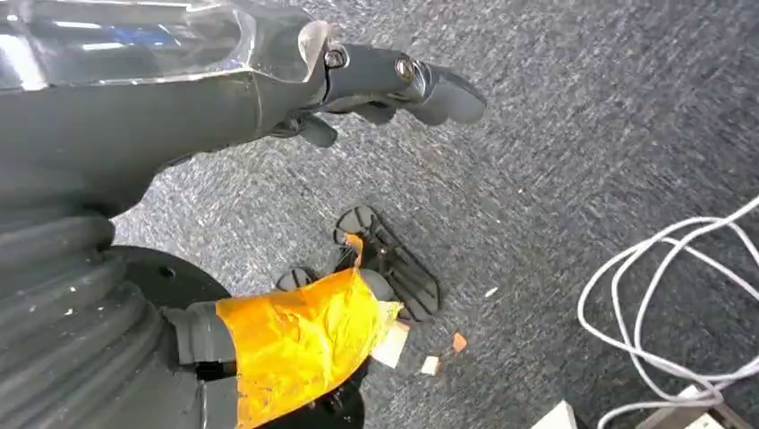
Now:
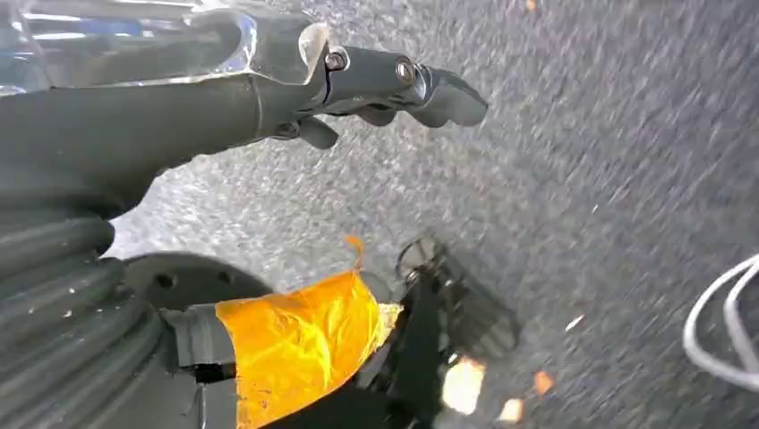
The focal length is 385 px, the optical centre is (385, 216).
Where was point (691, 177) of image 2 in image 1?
[602, 171]
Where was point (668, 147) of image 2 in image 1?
[587, 142]
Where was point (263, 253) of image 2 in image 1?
[197, 208]
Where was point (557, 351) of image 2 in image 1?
[473, 316]
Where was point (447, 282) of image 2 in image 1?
[382, 250]
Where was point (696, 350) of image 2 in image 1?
[584, 319]
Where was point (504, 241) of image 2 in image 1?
[437, 215]
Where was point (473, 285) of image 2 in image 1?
[405, 254]
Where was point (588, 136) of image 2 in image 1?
[522, 122]
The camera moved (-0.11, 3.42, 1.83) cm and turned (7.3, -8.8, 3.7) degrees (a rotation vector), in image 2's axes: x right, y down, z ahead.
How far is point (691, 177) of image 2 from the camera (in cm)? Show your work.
In image 1: (602, 171)
Lens distortion: small
Without the rotation = (602, 171) rotated by (-7.3, 8.8, -3.7) degrees = (683, 201)
Parallax in y = 201 - 177 = 24 px
Pixels from centre = 201 - 216 = -15 px
Depth = (focal length * move down - pixels from centre * move ahead) / parallax = (385 * 3.42 - (-15) * 1.83) / 24 = (1316.7 - (-27.45)) / 24 = 1344.15 / 24 = 56.0 cm
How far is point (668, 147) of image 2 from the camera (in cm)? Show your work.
In image 1: (587, 142)
Lens distortion: small
Without the rotation = (587, 142) rotated by (-7.3, 8.8, -3.7) degrees = (660, 171)
Parallax in y = 171 - 147 = 24 px
Pixels from centre = 171 - 216 = -45 px
Depth = (focal length * move down - pixels from centre * move ahead) / parallax = (385 * 3.42 - (-45) * 1.83) / 24 = (1316.7 - (-82.35)) / 24 = 1399.05 / 24 = 58.3 cm
